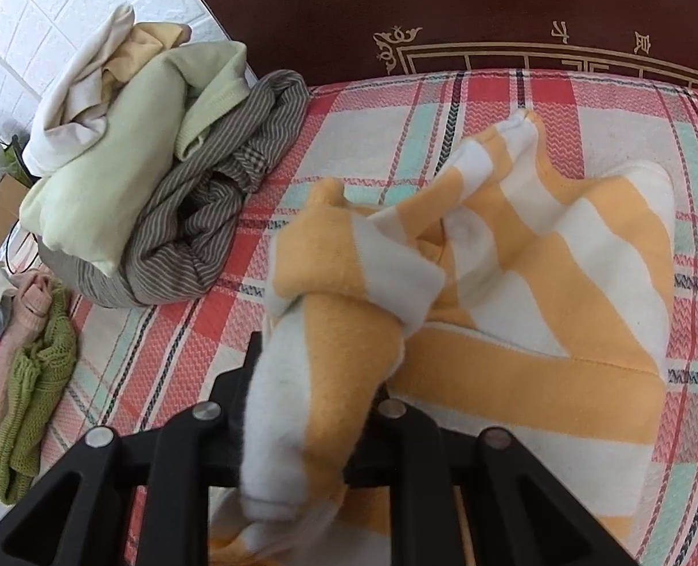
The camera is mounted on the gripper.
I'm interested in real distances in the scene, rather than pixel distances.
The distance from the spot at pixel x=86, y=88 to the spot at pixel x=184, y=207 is 11.4 centimeters.
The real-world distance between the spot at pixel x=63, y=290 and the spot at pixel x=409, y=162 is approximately 38.8 centimeters.
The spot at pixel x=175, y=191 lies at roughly 20.7 centimeters from the camera.
